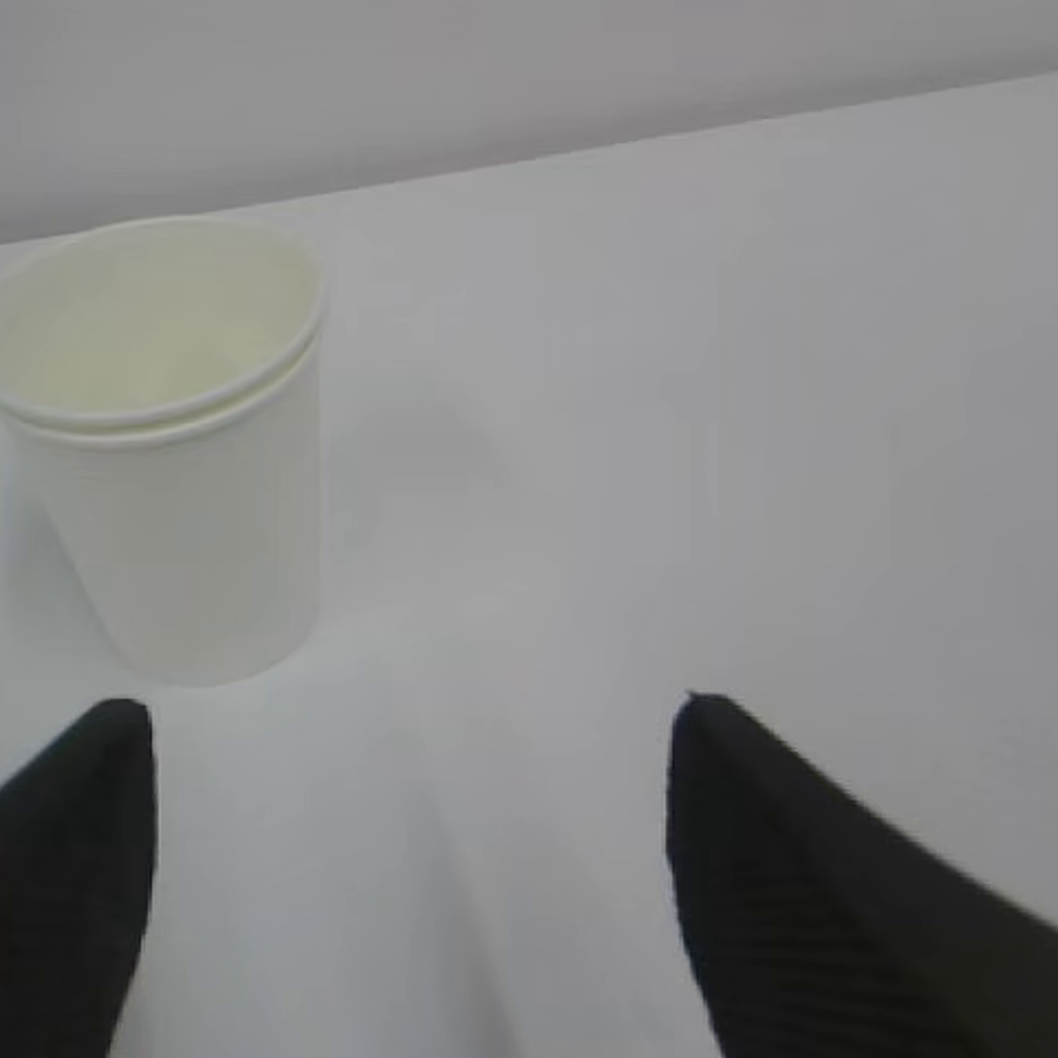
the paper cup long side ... 0.101 m
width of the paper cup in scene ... 0.060 m
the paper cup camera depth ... 0.246 m
